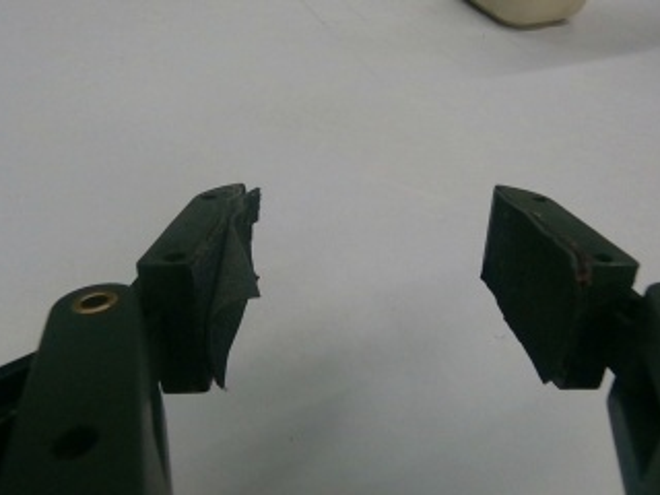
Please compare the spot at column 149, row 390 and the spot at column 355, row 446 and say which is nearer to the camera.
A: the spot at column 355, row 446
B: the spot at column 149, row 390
B
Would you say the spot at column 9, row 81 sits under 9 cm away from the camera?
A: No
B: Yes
A
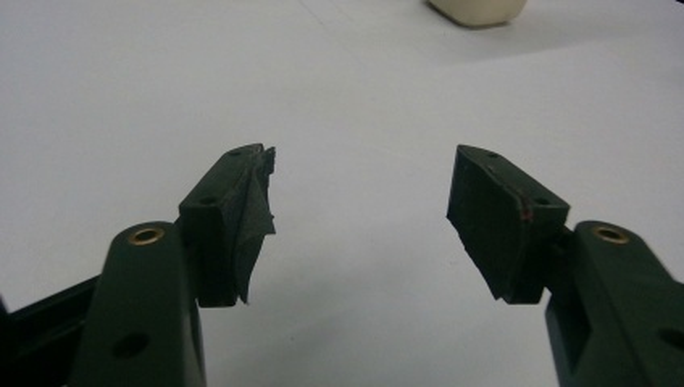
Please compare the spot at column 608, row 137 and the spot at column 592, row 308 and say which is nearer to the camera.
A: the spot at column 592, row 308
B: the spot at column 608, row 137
A
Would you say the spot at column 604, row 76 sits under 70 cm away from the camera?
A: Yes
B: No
A
